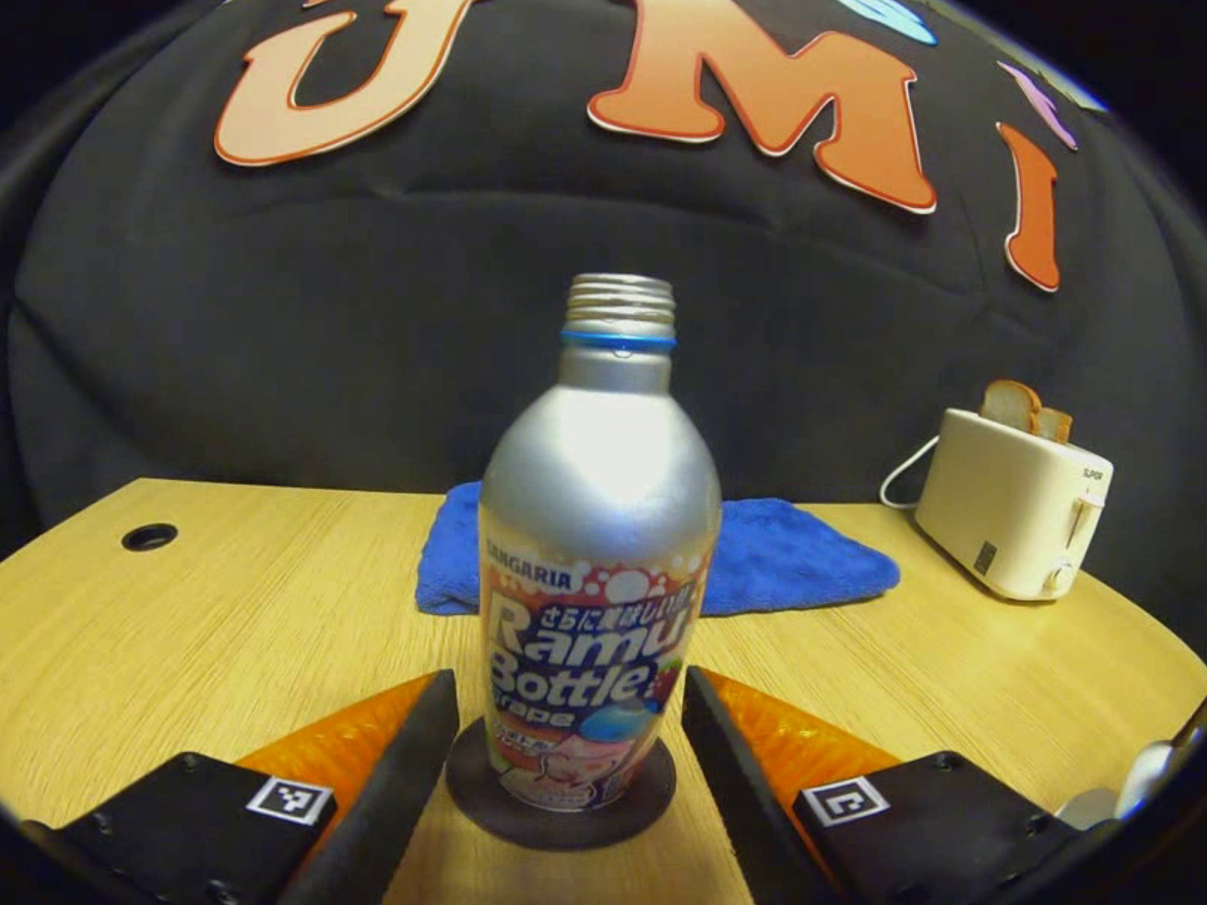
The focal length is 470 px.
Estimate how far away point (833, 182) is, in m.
0.287
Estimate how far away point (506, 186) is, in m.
0.278
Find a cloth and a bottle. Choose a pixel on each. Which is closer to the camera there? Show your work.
Cloth: at (790, 565), depth ≈ 31.7 cm
Bottle: at (598, 513), depth ≈ 9.1 cm
Comparison: 9.1 < 31.7
Answer: bottle
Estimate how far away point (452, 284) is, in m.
0.313
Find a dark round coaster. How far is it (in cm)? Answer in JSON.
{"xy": [525, 825], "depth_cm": 12.9}
